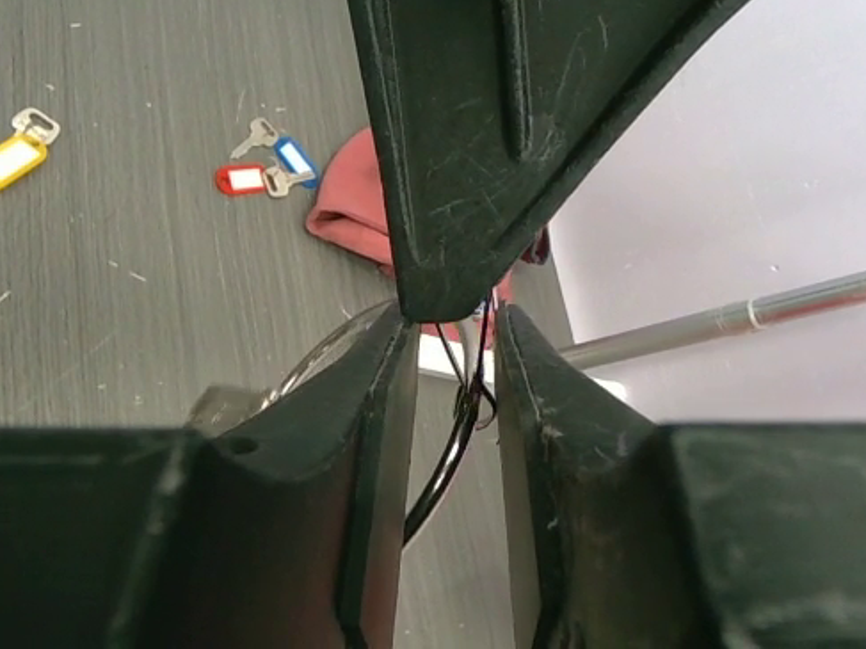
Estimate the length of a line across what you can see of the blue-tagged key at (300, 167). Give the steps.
Physical size ≈ 4.8 cm
Endpoints: (280, 139), (314, 186)
Apparent size = √((314 - 280)² + (186 - 139)²) = 58 px
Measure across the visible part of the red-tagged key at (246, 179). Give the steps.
Physical size ≈ 3.8 cm
Endpoints: (216, 179), (264, 179)
Apparent size = 264 - 216 = 48 px
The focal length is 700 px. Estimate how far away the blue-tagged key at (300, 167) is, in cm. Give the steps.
Distance from the camera = focal length · physical size / apparent size = 700 · 4.8 / 58 = 57.9 cm
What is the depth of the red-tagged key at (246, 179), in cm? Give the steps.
Distance from the camera = focal length · physical size / apparent size = 700 · 3.8 / 48 = 55.4 cm
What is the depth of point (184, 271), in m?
0.473
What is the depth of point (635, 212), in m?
0.804
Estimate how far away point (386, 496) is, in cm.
10.4
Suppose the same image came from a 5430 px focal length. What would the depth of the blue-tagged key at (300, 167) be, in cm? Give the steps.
Distance from the camera = focal length · physical size / apparent size = 5430 · 4.8 / 58 = 449.4 cm
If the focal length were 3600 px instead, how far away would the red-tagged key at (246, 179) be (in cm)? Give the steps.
Distance from the camera = focal length · physical size / apparent size = 3600 · 3.8 / 48 = 285.0 cm
